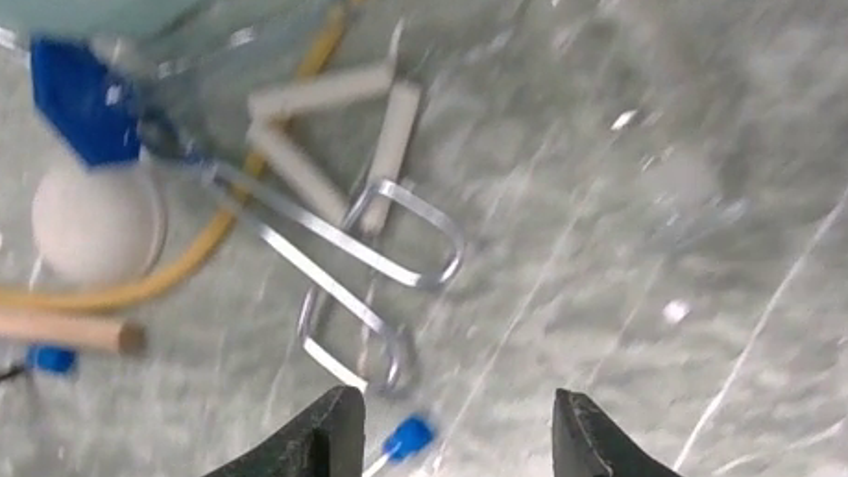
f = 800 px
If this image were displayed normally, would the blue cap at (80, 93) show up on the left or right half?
Left.
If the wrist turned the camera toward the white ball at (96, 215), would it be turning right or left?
Left.
